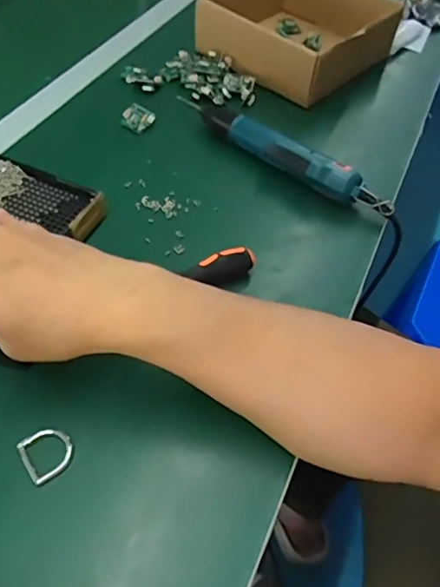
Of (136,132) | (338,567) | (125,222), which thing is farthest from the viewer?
(338,567)

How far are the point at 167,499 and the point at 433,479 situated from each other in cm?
17.3

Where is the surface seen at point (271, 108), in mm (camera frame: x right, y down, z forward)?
(65, -236, 652)

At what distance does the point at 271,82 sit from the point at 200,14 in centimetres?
12.8

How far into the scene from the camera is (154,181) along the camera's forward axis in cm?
53.4

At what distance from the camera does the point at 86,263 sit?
1.084 ft

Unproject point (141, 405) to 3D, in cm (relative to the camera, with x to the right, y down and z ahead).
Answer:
(-5.6, 8.0, 37.3)

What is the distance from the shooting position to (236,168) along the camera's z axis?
0.55m

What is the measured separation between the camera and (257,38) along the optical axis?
618 millimetres

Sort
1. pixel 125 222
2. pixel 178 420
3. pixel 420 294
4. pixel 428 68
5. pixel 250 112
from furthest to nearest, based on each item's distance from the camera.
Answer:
pixel 420 294
pixel 428 68
pixel 250 112
pixel 125 222
pixel 178 420

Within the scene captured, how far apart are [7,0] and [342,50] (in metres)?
1.01

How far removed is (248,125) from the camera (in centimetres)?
55.5

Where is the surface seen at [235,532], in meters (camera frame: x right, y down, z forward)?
(0.010, 0.146, 0.320)

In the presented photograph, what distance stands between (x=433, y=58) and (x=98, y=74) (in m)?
0.48

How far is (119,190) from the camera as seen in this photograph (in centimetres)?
52.3

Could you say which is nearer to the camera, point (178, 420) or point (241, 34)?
point (178, 420)

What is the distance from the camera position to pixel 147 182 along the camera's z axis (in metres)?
0.53

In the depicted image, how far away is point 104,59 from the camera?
2.242ft

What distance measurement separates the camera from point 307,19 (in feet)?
2.56

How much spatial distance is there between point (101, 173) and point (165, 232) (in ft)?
0.35

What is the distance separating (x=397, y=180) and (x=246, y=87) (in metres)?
0.22

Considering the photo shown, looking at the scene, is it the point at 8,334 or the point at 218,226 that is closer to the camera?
the point at 8,334

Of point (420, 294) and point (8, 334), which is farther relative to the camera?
point (420, 294)
